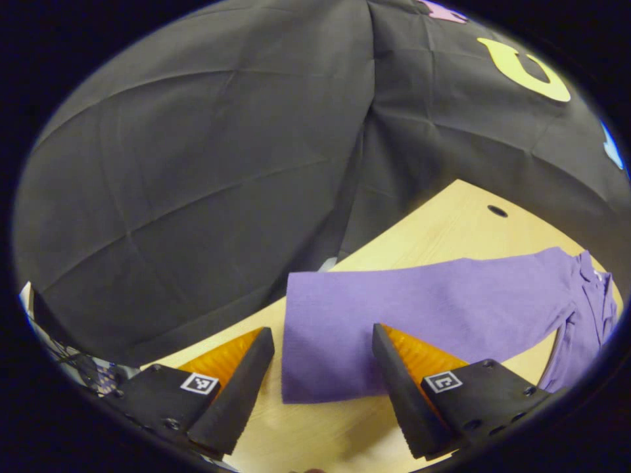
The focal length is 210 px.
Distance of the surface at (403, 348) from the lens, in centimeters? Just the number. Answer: 10.3
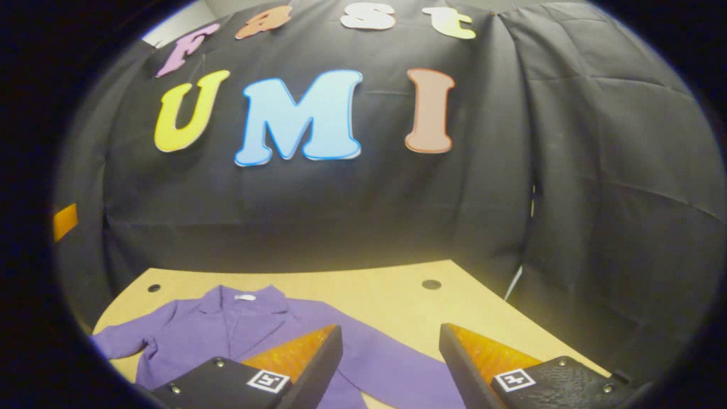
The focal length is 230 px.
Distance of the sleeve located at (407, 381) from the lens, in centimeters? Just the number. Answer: 24.0
